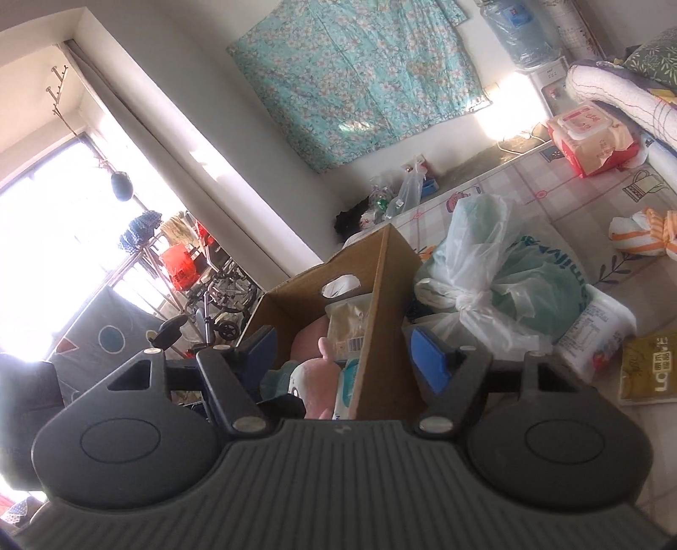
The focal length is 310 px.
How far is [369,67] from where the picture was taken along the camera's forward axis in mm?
1596

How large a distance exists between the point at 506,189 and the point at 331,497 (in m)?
0.57

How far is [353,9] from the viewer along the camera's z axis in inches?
54.50

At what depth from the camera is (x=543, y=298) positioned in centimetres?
23.1

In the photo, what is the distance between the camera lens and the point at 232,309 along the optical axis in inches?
85.20

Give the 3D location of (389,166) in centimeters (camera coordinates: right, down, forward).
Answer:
(30.0, -58.6, 197.7)

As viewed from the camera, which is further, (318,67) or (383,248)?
(318,67)

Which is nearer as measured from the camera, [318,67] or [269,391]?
[269,391]

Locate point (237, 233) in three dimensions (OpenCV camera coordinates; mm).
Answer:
(-623, -138, 1800)

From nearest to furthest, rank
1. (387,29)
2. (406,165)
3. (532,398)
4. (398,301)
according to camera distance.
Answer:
(532,398)
(398,301)
(387,29)
(406,165)

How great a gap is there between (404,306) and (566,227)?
0.820ft

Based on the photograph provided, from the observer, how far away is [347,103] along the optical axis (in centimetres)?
175.8

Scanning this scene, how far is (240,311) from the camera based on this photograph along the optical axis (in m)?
2.19

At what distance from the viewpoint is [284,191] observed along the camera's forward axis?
1.82 m

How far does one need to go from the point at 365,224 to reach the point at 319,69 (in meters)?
1.00

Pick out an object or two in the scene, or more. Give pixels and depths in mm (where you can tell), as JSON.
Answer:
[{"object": "white packet", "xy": [597, 334], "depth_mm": 191}, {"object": "box wall", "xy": [381, 321], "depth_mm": 307}, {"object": "orange-white soft toy", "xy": [643, 232]}]

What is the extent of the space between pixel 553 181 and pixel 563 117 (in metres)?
0.13

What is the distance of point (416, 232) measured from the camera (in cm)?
62.6
